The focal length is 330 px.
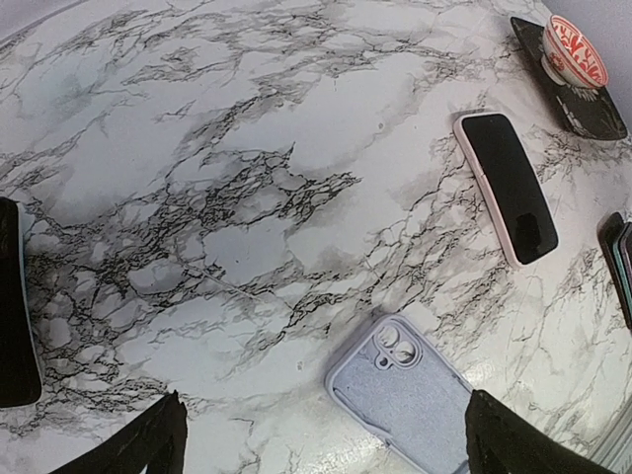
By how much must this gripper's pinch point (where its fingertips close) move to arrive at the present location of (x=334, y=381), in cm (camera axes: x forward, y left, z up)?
(12.1, -0.7, -4.1)

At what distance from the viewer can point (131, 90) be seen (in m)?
0.230

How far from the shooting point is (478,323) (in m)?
0.249

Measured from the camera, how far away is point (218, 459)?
189mm

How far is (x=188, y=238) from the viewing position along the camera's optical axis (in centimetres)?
21.7

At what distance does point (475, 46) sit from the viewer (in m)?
0.326

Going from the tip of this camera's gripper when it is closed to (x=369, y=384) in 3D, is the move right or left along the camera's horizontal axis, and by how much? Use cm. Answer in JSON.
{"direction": "right", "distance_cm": 3.3}

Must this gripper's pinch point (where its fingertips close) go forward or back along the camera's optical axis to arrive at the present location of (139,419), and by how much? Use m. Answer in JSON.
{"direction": "back", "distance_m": 0.020}

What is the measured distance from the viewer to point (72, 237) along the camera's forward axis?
19.8 centimetres

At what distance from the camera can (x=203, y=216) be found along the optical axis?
0.730 ft

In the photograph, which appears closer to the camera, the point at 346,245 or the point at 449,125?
the point at 346,245

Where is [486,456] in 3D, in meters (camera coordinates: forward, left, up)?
(0.076, -0.048, -0.063)

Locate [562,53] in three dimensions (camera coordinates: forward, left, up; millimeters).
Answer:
(283, -289, 228)

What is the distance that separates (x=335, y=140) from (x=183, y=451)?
231mm

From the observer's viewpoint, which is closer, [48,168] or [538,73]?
[48,168]

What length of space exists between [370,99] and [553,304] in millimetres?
263

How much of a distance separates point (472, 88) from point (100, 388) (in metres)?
0.431

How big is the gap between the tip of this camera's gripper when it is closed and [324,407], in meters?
0.133

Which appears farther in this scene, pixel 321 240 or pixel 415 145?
pixel 415 145

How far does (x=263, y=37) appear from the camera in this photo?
26.6 centimetres

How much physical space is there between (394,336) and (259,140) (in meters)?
0.177

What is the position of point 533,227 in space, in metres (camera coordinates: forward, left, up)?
(0.267, -0.196, 0.015)

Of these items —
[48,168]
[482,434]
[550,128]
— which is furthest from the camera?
[550,128]

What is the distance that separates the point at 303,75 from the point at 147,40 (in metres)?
0.155

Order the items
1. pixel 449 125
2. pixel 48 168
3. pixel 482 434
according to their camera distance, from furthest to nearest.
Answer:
pixel 449 125 → pixel 48 168 → pixel 482 434

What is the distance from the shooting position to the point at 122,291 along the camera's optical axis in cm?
20.0

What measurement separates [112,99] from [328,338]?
26.0 centimetres
